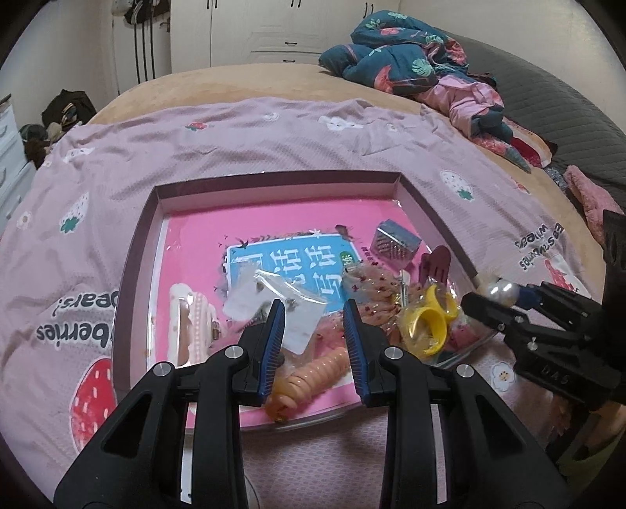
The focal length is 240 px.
Query: Give the depth of the spot at (477, 209) relative to the camera.
A. 42in
B. 28in
C. 18in
D. 12in
Result: D
Query: Find the depth of the spot at (453, 340).
A. 6in
B. 3in
C. 14in
Result: A
Query: Is the spot at (157, 304) or the spot at (452, 200) the nearer one?
A. the spot at (157, 304)
B. the spot at (452, 200)
Result: A
Query: How far away from the viewer does the spot at (377, 141) sit?
A. 63in
B. 8in
C. 32in
D. 16in
Result: D
Query: Compute the norm of the vector from the spot at (452, 200) to the spot at (157, 304).
A. 9in
B. 15in
Result: B
Query: Along the viewing direction, how far away is the spot at (409, 322)?
A. 10in
B. 17in
C. 29in
D. 6in
Result: D
Query: Taking 2in as the threshold, is the spot at (286, 388) beyond it from the camera?
A. No
B. Yes
Result: B
Query: How much is the distance from the spot at (409, 322) to the spot at (453, 340) in inches? Roughly is fine.
Result: 2in.
